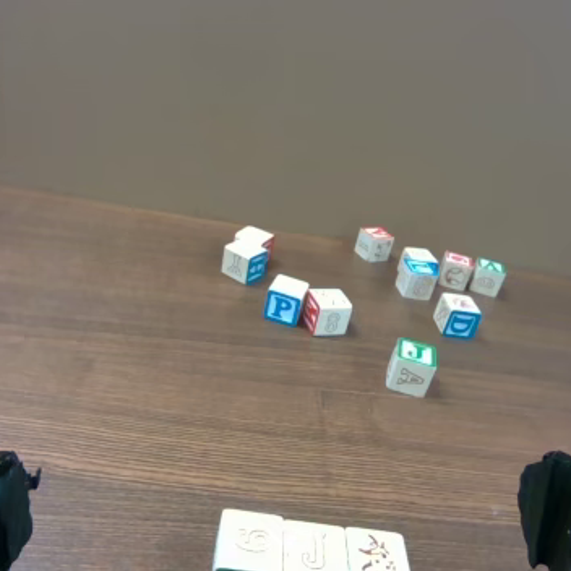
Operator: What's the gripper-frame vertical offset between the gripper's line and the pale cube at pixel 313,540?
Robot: Move 140mm down.
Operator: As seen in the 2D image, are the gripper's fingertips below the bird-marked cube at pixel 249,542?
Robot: No.
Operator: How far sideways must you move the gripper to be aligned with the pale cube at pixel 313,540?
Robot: 13mm to the right, roughly.
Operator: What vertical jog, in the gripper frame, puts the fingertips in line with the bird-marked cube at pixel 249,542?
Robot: Move the gripper 135mm down.
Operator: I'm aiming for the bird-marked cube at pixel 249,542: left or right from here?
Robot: That's left.
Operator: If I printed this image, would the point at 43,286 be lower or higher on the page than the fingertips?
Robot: In the image, the point at 43,286 appears higher than the fingertips.
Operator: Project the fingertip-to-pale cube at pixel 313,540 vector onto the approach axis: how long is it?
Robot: Looks like 99mm.
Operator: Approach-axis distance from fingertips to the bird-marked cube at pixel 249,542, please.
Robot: Roughly 94mm ahead of the tips.
